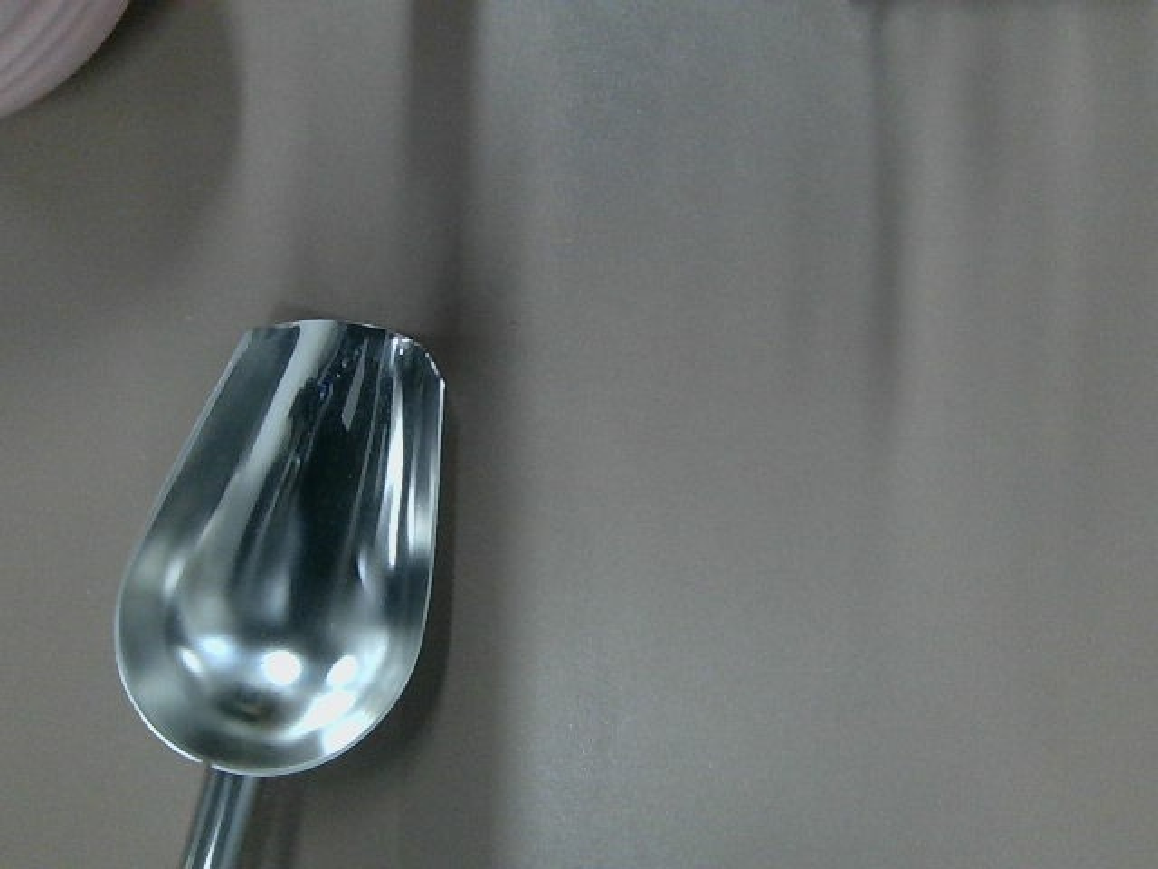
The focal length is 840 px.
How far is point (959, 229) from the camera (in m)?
0.290
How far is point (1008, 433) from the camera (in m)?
0.292
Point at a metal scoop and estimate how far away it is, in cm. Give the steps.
Position in the image: (281, 563)
Opposite edges: (122, 585), (429, 605)
Span in pixels = sqrt((429 - 122)^2 + (605 - 585)^2) = 308 px
Physical span ≈ 9.6 cm
Depth = focal length * physical span / span in pixels = 840 * 9.6 / 308 = 26.2 cm
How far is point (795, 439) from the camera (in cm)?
29.5
